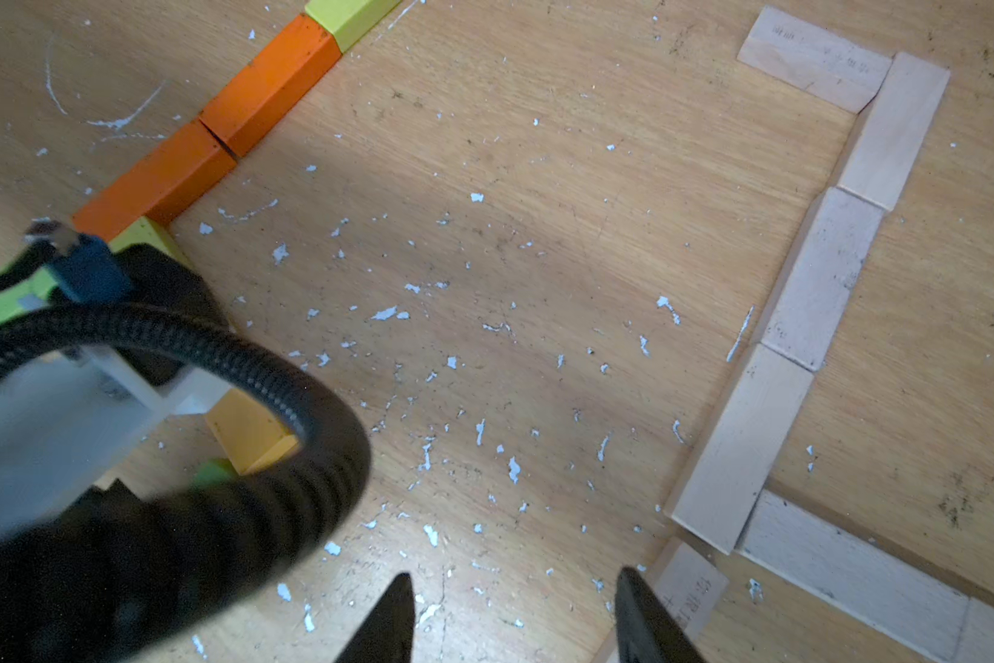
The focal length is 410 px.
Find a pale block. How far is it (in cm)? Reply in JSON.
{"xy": [807, 56], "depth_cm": 22.8}
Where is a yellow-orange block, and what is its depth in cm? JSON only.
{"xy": [266, 89], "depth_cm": 24.2}
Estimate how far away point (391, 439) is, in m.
0.21
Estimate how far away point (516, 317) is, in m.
0.22
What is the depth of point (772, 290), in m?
0.21
